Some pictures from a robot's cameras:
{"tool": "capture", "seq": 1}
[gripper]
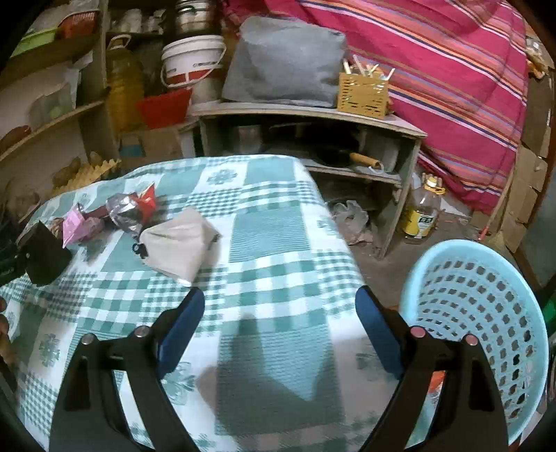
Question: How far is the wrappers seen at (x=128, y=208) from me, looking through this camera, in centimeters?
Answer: 20.2 centimetres from the camera.

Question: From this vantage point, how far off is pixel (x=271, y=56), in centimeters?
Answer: Around 55.0 centimetres.

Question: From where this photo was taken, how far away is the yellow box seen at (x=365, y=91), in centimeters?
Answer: I'd estimate 50.9 centimetres.

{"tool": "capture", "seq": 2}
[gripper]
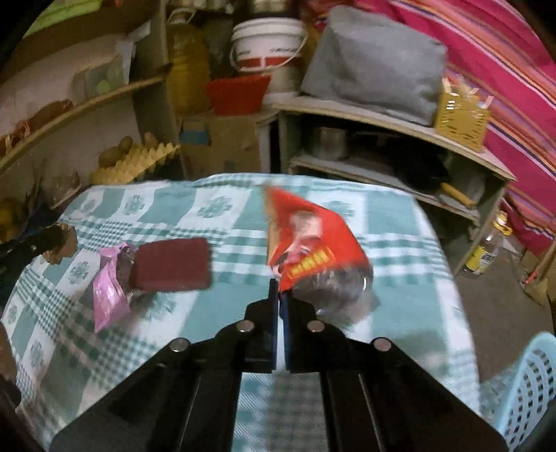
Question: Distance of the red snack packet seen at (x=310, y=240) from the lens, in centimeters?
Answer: The red snack packet seen at (x=310, y=240) sits about 12.8 centimetres away.

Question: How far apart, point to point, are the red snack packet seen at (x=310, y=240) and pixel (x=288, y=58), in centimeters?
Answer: roughly 80.4 centimetres

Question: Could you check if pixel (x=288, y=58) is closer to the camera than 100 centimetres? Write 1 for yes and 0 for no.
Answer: 1

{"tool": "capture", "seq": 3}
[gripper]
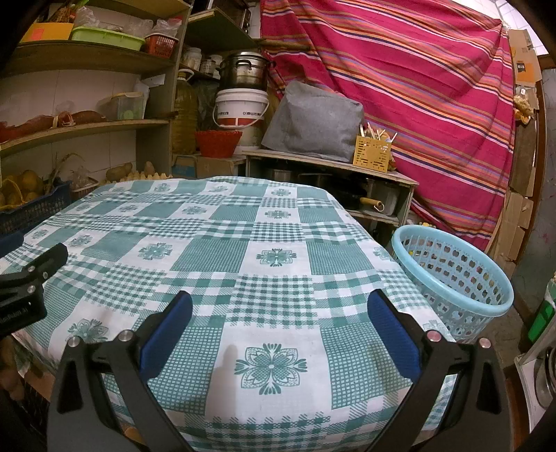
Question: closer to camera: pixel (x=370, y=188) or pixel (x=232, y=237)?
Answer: Pixel (x=232, y=237) is closer to the camera.

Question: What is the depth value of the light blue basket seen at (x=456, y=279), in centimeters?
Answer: 32.9 centimetres, roughly.

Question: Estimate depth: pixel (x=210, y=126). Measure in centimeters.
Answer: It's 109.9 centimetres away.

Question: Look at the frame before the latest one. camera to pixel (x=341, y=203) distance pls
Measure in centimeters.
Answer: I'd estimate 28.2 centimetres.

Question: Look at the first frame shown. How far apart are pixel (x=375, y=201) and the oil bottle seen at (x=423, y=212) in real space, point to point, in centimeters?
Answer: It comes to 24.4 centimetres.

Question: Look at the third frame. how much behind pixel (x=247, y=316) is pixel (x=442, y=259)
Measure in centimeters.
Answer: Pixel (x=442, y=259) is farther by 18.4 centimetres.

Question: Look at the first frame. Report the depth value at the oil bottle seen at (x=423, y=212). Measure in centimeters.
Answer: It's about 83.4 centimetres away.

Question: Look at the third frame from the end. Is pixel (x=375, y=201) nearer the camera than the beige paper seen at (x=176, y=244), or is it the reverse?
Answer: The beige paper seen at (x=176, y=244) is closer.

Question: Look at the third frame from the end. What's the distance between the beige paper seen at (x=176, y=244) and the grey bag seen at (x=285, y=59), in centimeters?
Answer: The distance is about 68.7 centimetres.

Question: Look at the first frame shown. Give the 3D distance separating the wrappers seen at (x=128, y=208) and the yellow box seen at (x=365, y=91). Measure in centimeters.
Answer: About 65.9 centimetres.

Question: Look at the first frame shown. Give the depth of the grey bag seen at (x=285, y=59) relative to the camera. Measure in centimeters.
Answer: The grey bag seen at (x=285, y=59) sits about 54.7 centimetres away.

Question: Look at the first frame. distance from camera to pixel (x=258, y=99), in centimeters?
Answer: Depth: 71.7 centimetres.

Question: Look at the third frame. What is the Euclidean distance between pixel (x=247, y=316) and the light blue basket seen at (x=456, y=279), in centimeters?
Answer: Around 43.3 centimetres, point to point.

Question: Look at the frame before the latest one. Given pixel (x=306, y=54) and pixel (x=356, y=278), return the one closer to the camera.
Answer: The closer one is pixel (x=356, y=278).

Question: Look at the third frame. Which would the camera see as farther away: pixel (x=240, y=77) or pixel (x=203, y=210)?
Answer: I think pixel (x=240, y=77).

